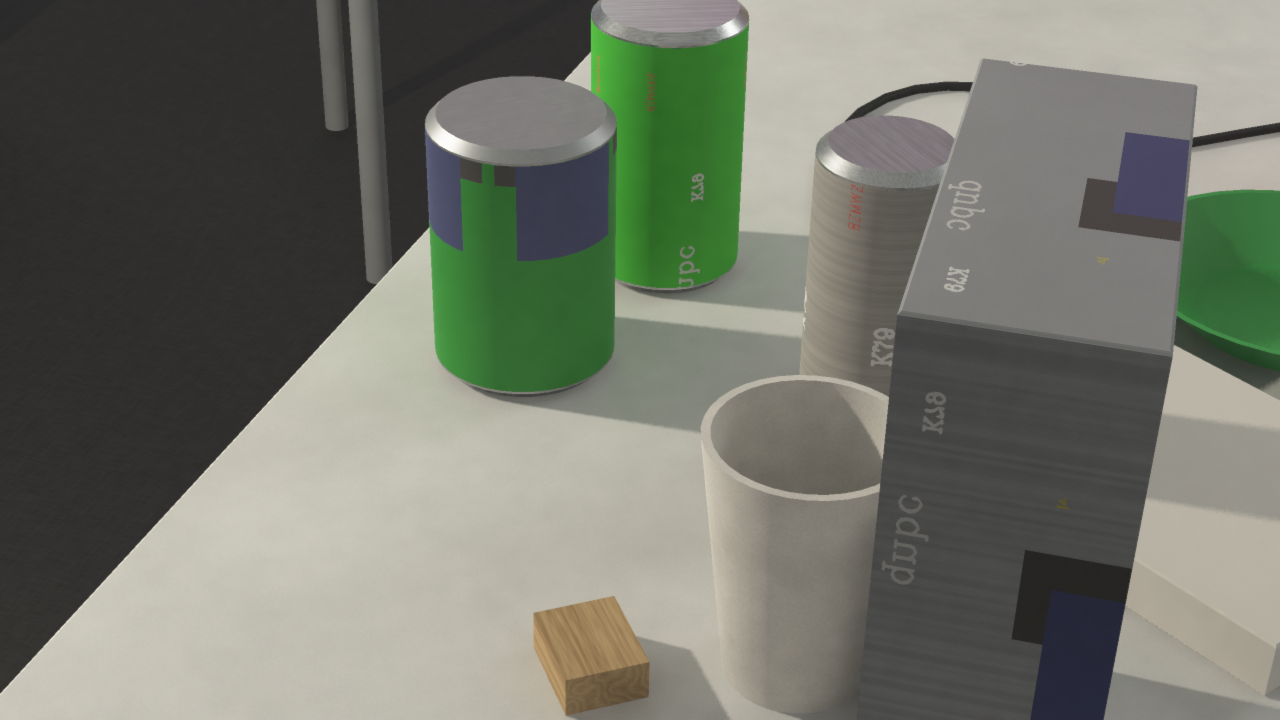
Along the optical axis, what's the offset from the block @ (x=591, y=655) to the can @ (x=522, y=234)? In centimetres, please.
Answer:
11.0 centimeters
Can you estimate how far the cup @ (x=793, y=540) is from the block @ (x=591, y=655)? In centimetres, please.
Answer:
8.8 centimeters
The box @ (x=1028, y=398) closer than the cup @ (x=793, y=540)? Answer yes or no.
Answer:
Yes
Need the farther of the spot at (x=460, y=187) and the spot at (x=269, y=687) from the camera.
Answer:
The spot at (x=460, y=187)
From where this photo was taken, how far away is the spot at (x=1231, y=76)? In centimetres, please.
Answer:
107.1 centimeters
